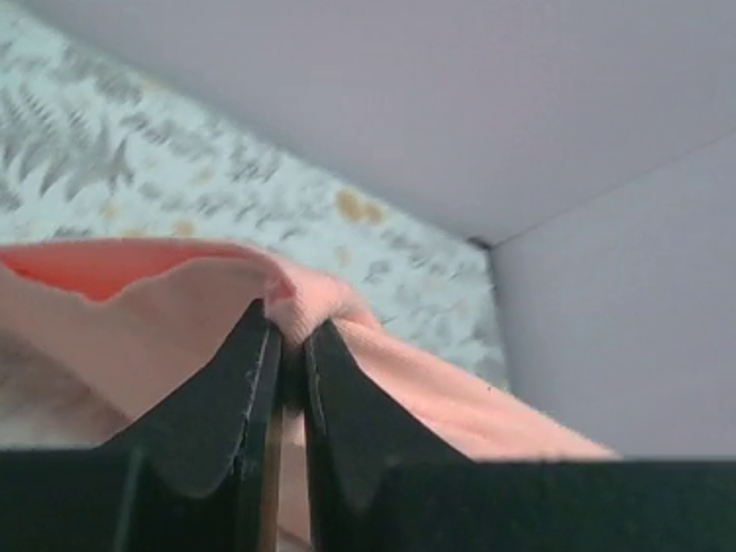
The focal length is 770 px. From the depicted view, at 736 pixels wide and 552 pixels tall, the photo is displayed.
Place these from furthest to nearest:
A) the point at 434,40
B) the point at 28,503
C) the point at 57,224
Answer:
the point at 434,40 > the point at 57,224 > the point at 28,503

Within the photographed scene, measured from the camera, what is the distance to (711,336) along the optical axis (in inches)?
32.89

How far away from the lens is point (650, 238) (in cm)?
91.4

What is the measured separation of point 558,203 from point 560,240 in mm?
55

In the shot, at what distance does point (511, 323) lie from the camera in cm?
93.3

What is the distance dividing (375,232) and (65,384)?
1.267 feet

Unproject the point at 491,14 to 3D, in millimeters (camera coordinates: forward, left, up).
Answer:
(686, -110, 233)

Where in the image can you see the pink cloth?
(134, 311)

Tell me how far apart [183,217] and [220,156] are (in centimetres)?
8.4

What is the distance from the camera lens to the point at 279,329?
128 millimetres

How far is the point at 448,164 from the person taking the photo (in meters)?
0.886

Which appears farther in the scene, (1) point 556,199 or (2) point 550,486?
(1) point 556,199

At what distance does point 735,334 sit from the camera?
0.818m

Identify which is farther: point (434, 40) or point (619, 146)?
point (619, 146)

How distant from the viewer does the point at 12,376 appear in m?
0.477

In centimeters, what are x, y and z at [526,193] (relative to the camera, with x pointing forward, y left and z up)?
(94.9, -19.1, 10.1)

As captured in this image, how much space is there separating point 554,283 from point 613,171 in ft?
0.521

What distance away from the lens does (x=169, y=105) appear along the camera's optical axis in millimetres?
658
